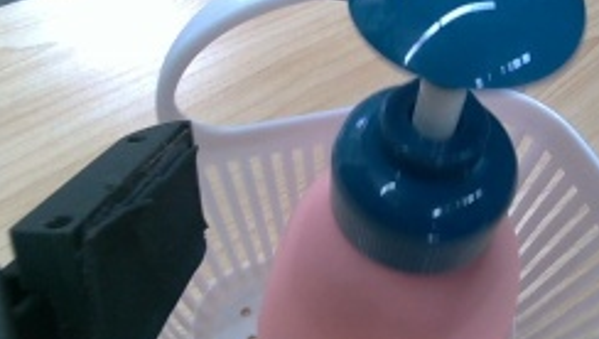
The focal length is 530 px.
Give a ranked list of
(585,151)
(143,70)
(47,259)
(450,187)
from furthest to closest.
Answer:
1. (143,70)
2. (585,151)
3. (450,187)
4. (47,259)

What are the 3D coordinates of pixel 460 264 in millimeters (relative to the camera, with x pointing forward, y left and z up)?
(104, -32, -19)

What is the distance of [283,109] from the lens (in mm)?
285

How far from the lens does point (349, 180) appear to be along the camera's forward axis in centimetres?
10.2

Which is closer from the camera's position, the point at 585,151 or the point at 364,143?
the point at 364,143

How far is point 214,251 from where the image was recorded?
0.661 feet

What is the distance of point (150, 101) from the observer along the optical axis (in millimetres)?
289

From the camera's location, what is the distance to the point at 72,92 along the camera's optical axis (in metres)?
0.295

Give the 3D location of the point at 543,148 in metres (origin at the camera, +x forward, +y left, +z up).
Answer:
(0.160, -0.077, 0.007)

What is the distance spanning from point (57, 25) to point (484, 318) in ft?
0.975

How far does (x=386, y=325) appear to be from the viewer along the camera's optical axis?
0.114 metres

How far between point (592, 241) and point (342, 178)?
0.299 feet

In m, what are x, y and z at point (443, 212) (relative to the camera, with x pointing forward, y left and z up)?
(0.095, -0.026, -0.008)

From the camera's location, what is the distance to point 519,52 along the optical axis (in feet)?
0.224

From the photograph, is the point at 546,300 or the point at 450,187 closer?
the point at 450,187

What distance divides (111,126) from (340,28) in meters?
0.137

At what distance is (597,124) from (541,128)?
0.460ft

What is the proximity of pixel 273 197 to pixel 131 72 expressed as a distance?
0.158 m

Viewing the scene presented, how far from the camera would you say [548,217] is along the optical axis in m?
0.166

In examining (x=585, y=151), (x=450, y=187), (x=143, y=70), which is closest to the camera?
(x=450, y=187)

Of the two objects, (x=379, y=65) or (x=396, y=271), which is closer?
(x=396, y=271)

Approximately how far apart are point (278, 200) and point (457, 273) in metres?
0.086

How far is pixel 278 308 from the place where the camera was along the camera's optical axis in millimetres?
136
